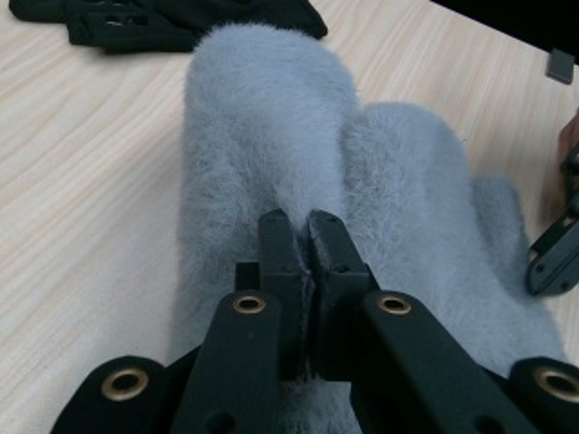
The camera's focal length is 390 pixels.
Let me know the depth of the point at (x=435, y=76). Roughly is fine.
33 cm.

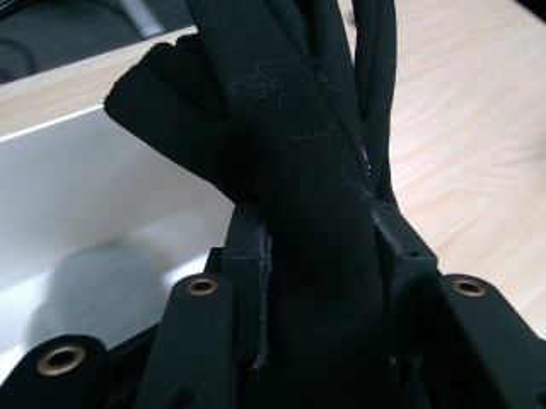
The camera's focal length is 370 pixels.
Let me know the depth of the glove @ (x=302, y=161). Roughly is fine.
9 cm.

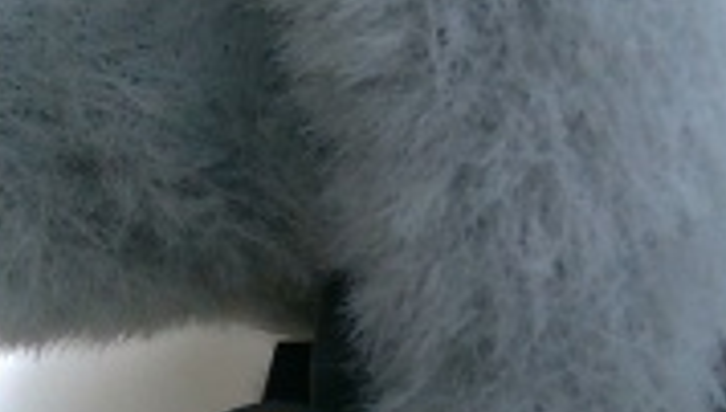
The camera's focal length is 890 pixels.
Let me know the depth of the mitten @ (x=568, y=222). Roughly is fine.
7 cm.

